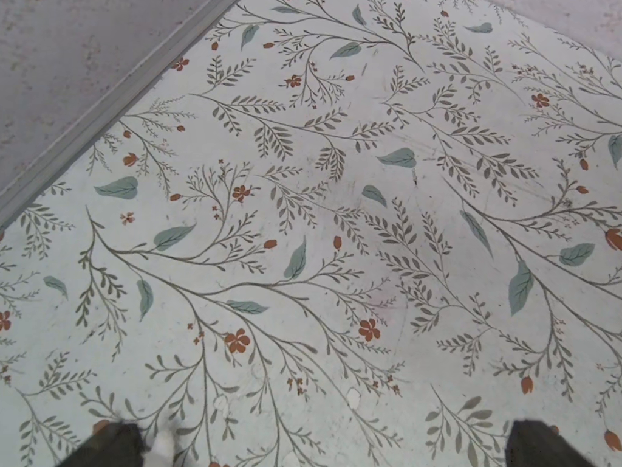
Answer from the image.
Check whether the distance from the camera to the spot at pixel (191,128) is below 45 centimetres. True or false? true
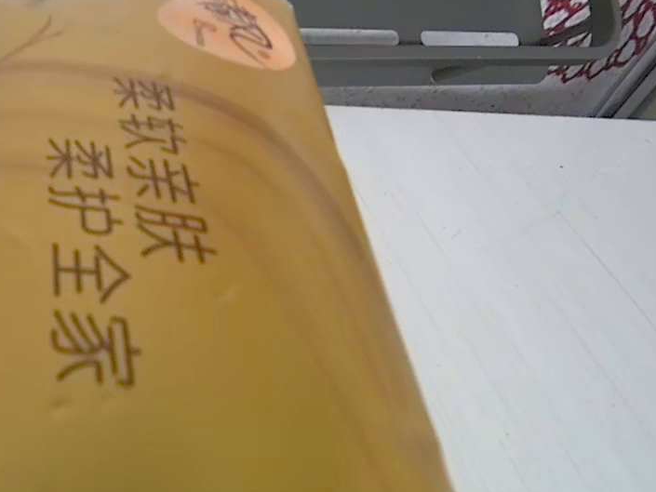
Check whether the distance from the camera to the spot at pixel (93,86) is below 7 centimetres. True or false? false
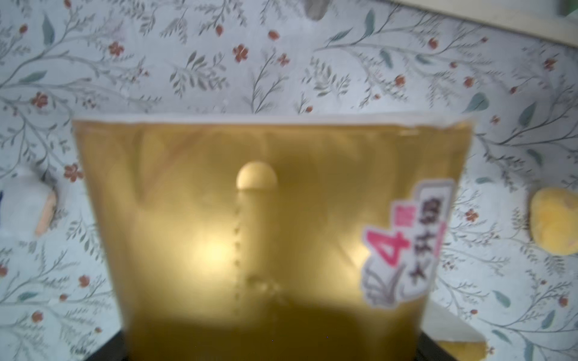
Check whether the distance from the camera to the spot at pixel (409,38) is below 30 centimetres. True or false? true
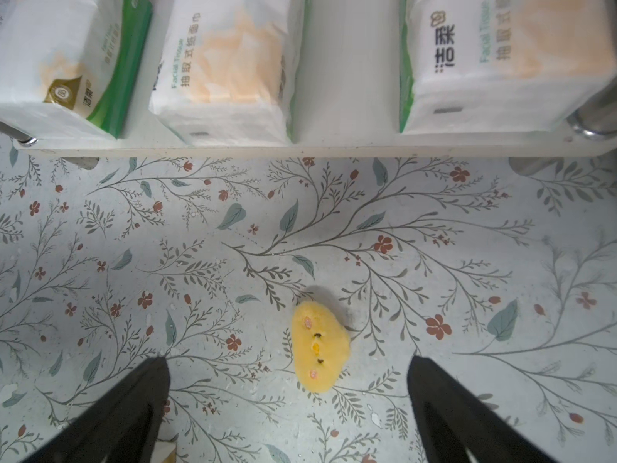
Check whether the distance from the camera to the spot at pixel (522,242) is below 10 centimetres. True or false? false
